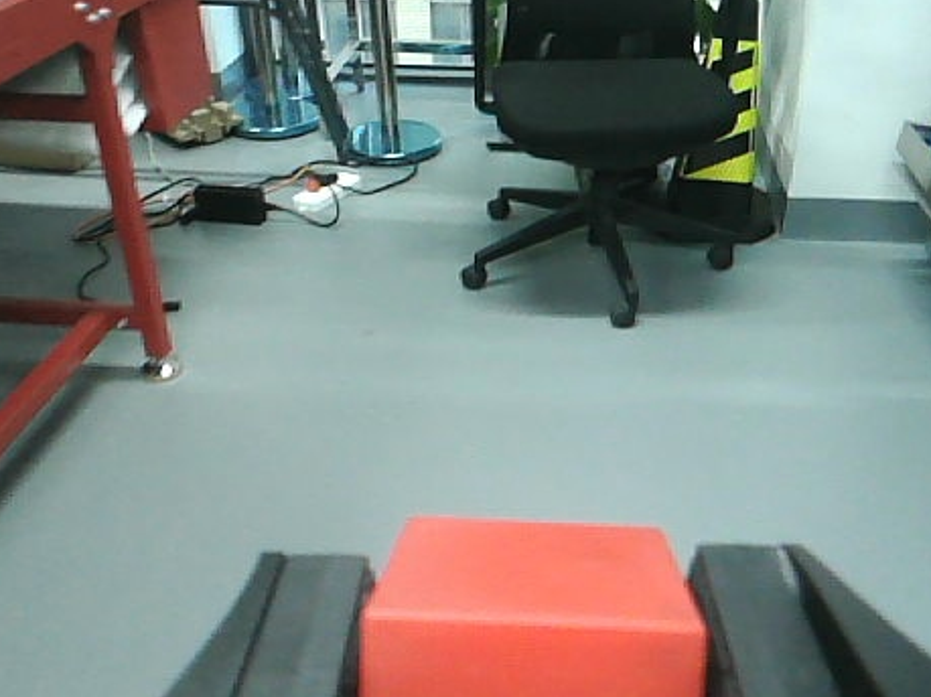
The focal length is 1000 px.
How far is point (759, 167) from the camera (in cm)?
259.2
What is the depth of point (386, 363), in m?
2.001
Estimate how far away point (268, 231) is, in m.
2.520
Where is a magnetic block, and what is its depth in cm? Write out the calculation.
Position in the image: (534, 649)
Edges: (362, 690), (702, 690)
Apparent size = 702 − 362 = 340 px
Actual size ≈ 3.1 cm
Depth = focal length × actual size / apparent size = 1000 × 3.1 / 340 = 9.1 cm
